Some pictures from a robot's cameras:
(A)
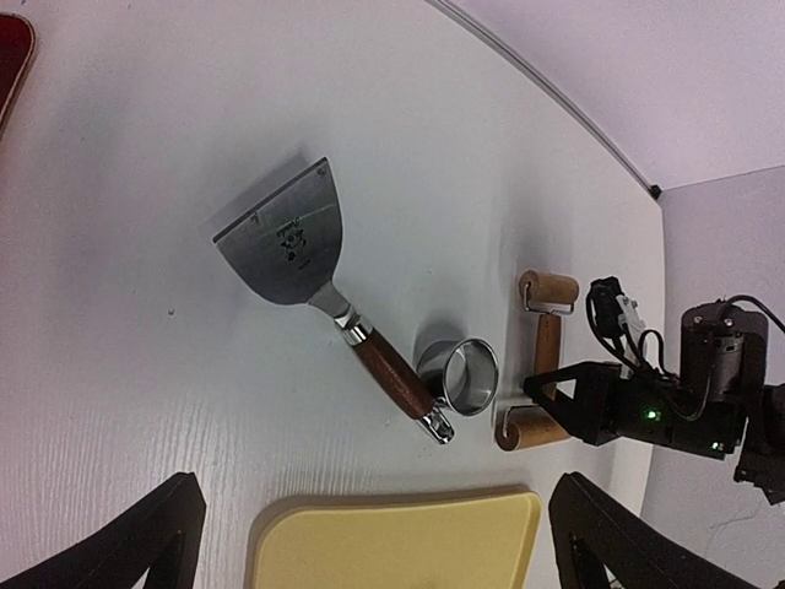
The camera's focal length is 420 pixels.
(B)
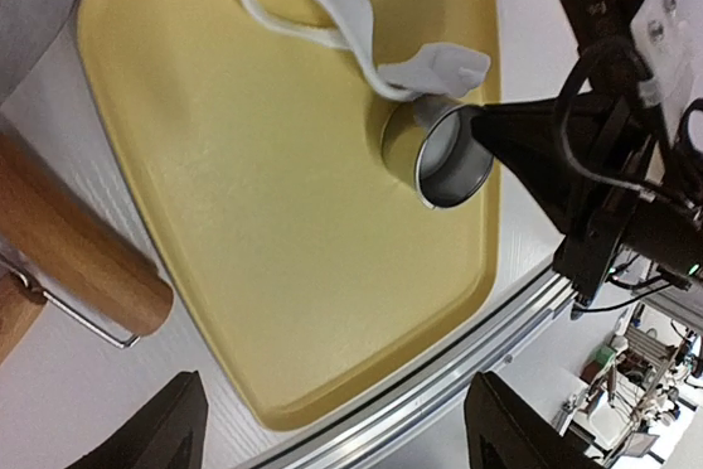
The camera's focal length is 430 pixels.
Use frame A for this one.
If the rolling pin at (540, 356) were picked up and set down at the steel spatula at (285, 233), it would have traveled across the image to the left.
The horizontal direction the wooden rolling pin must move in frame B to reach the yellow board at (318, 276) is right.
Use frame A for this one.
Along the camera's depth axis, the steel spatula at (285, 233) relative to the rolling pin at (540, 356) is closer.
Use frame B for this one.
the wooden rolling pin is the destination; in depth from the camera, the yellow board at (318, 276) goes closer
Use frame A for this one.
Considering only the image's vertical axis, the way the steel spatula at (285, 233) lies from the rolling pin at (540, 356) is up.
